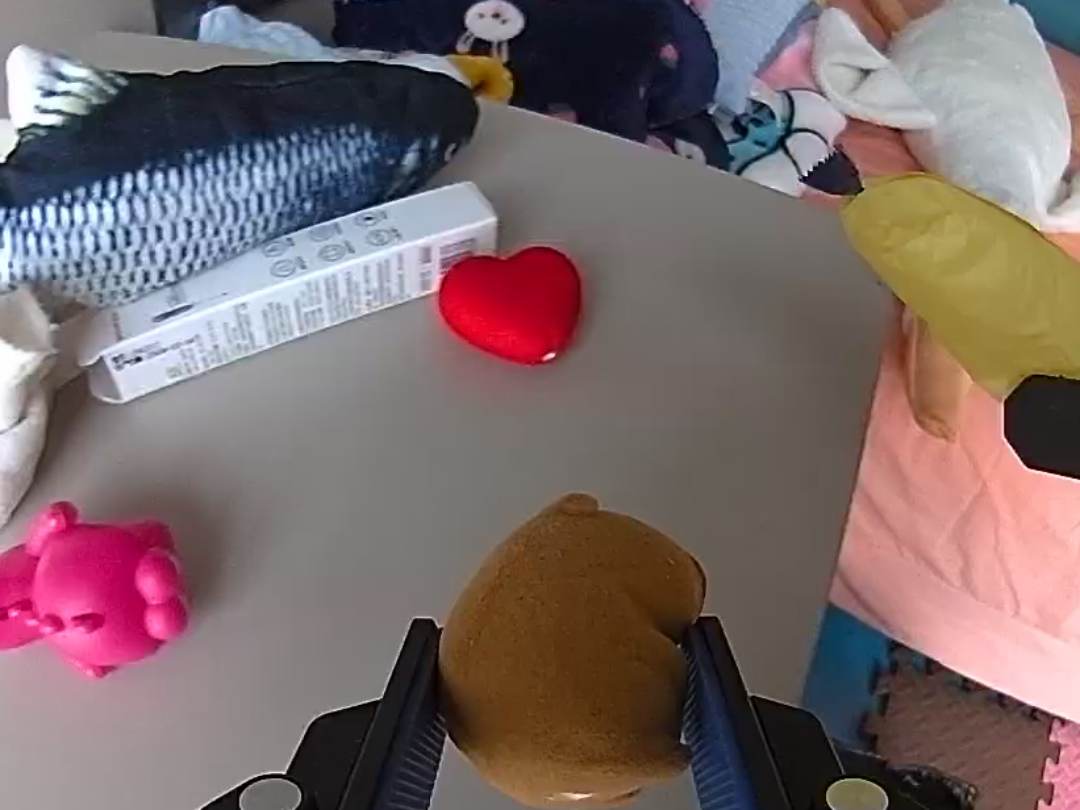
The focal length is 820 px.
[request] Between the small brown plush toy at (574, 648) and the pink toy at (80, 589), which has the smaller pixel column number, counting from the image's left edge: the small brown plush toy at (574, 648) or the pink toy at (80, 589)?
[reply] The pink toy.
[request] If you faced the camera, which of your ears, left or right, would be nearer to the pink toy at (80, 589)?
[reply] Right.
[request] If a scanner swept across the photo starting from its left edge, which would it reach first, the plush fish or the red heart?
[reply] The plush fish.
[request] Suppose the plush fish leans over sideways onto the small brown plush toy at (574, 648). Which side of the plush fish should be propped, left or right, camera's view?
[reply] Right.
